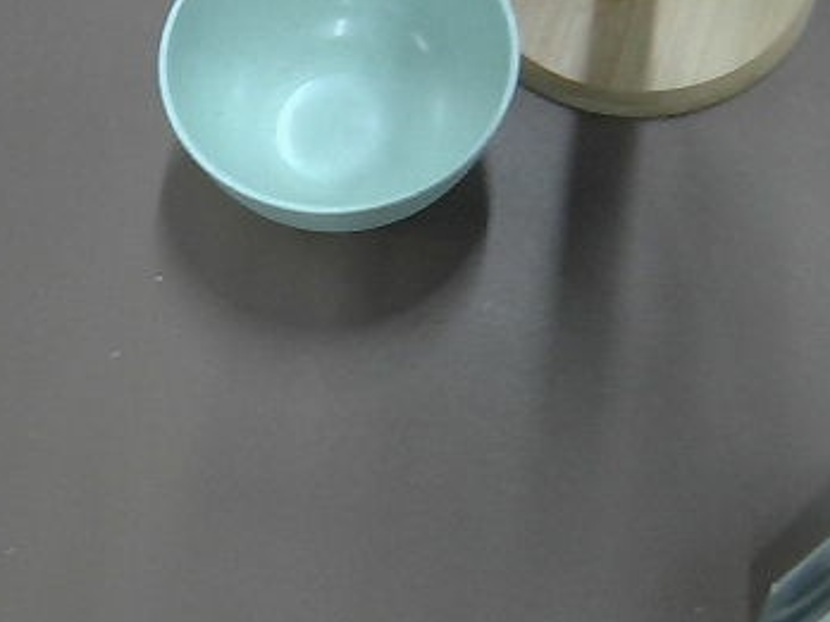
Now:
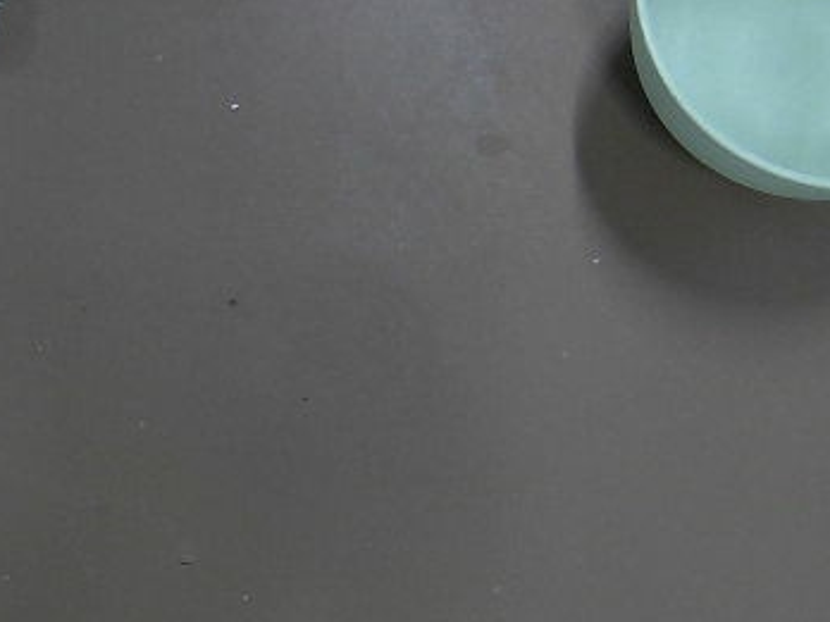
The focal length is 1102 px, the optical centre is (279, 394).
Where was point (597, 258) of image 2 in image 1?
[159, 276]
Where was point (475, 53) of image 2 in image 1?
[95, 101]
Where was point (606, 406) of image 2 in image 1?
[139, 401]
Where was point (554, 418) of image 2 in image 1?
[92, 407]
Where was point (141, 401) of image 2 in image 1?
out of view
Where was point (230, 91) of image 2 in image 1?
out of view
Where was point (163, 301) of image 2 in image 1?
out of view
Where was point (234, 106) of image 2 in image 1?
out of view
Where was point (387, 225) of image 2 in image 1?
out of view
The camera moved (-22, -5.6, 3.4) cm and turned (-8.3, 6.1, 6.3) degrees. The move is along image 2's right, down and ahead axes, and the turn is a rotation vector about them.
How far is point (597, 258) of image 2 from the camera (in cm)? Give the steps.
Match in image 1: (159, 276)
Lens distortion: small
Corrected for the turn = (159, 276) rotated by (8.3, -6.1, -6.3) degrees = (12, 129)
Shift in x = 12 - 597 = -585 px
Pixels from centre = 12 - 279 = -267 px
Depth = (focal length × move right - pixels from centre × move ahead) / shift = (1102 × (-22) - (-267) × 3.4) / (-585) = (-24244 - (-907.8)) / (-585) = -23336.2 / (-585) = 39.9 cm
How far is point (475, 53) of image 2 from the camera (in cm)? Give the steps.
Match in image 1: (95, 101)
Lens distortion: small
Corrected for the turn = (95, 101) rotated by (8.3, -6.1, -6.3) degrees = (-84, -57)
Shift in x = -84 - 475 = -559 px
Pixels from centre = -84 - 279 = -363 px
Depth = (focal length × move right - pixels from centre × move ahead) / shift = (1102 × (-22) - (-363) × 3.4) / (-559) = (-24244 - (-1234.2)) / (-559) = -23009.8 / (-559) = 41.2 cm
